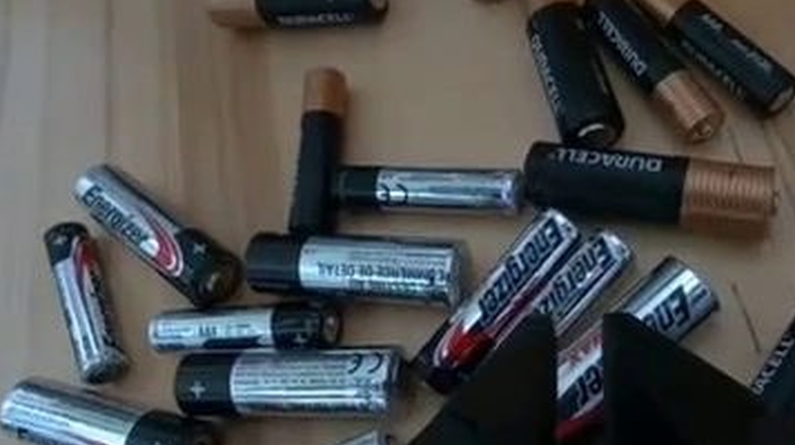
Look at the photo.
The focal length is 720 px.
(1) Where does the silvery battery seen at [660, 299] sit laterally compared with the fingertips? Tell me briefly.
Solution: 19 mm to the right, more or less.
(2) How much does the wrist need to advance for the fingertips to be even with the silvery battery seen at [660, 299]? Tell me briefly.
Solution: The silvery battery seen at [660, 299]: 23 mm.
